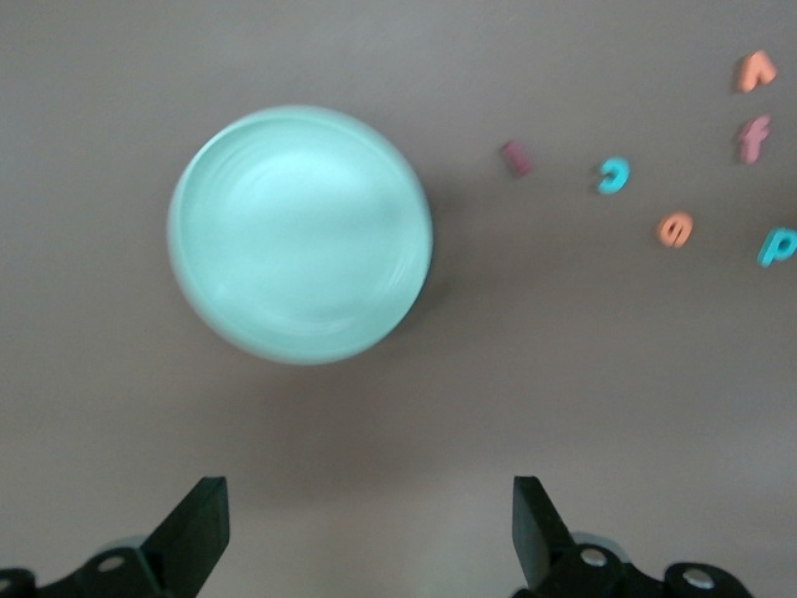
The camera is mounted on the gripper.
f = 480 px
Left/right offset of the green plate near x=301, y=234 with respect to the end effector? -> From here, 7.0 cm to the left.
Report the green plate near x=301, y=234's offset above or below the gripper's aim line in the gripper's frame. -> Move 9.8 cm up.
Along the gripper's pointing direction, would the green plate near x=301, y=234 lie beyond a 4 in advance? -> Yes
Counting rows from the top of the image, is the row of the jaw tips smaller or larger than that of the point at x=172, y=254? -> The row number is larger for the jaw tips.
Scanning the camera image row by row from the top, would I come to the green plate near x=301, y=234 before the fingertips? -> Yes.
